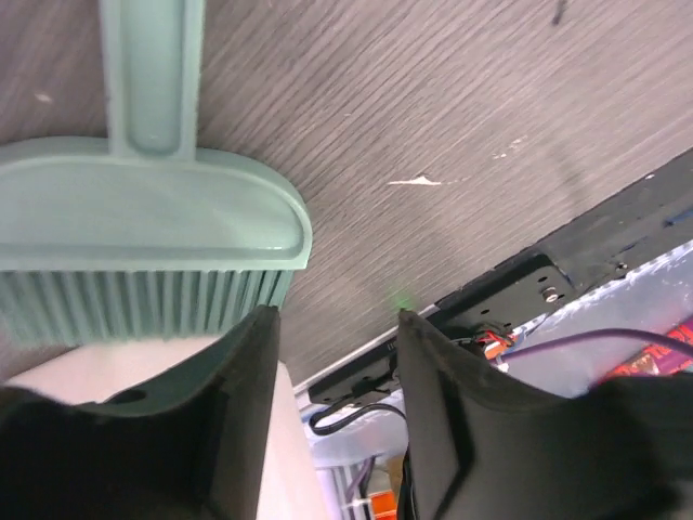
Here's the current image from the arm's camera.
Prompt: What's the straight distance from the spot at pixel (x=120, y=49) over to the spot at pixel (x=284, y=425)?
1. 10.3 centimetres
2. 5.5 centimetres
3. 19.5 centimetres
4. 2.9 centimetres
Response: 3

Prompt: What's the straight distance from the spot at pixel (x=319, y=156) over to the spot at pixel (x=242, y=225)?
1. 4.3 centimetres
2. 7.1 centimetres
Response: 1

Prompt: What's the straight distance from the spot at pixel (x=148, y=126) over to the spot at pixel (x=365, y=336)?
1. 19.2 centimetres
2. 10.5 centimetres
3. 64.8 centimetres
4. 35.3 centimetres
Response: 1

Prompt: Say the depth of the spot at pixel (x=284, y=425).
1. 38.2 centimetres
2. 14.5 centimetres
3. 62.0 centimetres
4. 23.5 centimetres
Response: 4

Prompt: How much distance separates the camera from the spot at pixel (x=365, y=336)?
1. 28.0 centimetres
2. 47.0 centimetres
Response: 1

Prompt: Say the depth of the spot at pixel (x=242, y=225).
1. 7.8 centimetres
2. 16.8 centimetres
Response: 2

